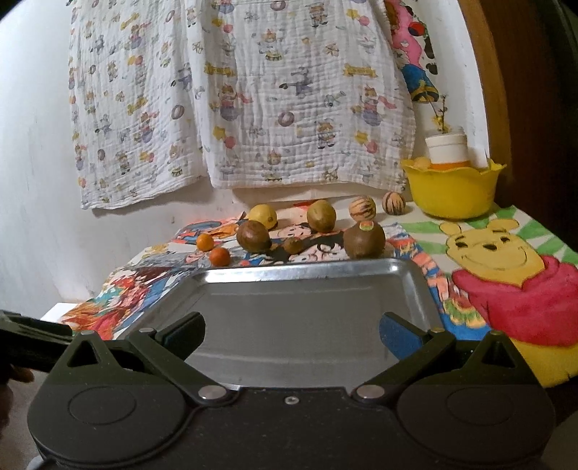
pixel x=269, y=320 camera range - 265 mm.
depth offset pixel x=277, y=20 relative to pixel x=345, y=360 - 247 mm.
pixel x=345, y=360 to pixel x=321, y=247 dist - 241 mm.
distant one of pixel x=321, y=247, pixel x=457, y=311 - Pixel x=321, y=247.
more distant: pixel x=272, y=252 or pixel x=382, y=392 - Pixel x=272, y=252.
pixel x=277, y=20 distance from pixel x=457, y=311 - 643 mm.
